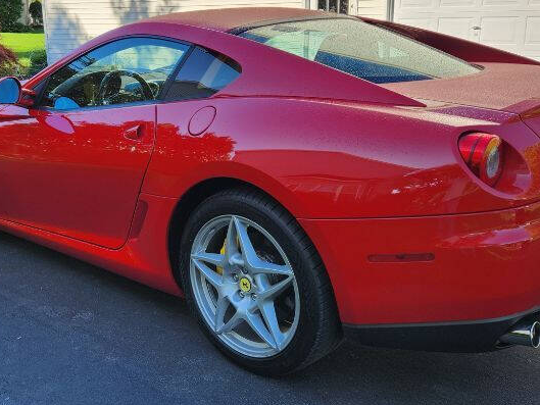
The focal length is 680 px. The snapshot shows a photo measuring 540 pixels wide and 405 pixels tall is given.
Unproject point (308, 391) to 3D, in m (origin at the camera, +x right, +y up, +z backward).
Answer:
(0.14, -0.70, -2.56)

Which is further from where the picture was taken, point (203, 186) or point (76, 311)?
point (76, 311)

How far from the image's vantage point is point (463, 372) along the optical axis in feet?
8.92

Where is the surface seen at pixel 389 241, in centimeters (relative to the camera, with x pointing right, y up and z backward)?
(37, -12, -215)

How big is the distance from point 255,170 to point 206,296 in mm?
651

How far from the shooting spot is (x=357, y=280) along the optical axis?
2.24 m

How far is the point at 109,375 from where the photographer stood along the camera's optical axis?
2.63m

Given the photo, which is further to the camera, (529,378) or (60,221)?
(60,221)

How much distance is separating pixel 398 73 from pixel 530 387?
1279 millimetres

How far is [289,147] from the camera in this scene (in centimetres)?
232

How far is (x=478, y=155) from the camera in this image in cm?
206

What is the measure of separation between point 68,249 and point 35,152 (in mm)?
516

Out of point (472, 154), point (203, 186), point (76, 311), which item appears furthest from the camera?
point (76, 311)

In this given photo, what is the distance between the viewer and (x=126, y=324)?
3.07 m

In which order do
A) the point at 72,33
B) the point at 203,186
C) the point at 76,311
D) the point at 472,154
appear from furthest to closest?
the point at 72,33
the point at 76,311
the point at 203,186
the point at 472,154

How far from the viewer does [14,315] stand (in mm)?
3132

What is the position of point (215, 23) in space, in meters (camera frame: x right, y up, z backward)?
(-0.24, 0.78, -2.94)

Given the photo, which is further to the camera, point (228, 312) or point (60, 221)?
point (60, 221)

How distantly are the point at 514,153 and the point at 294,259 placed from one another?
2.56 ft

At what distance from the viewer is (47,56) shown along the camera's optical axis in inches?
614

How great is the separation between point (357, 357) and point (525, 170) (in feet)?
3.60

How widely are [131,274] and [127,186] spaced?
434 millimetres

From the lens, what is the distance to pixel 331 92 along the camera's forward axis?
2396 millimetres
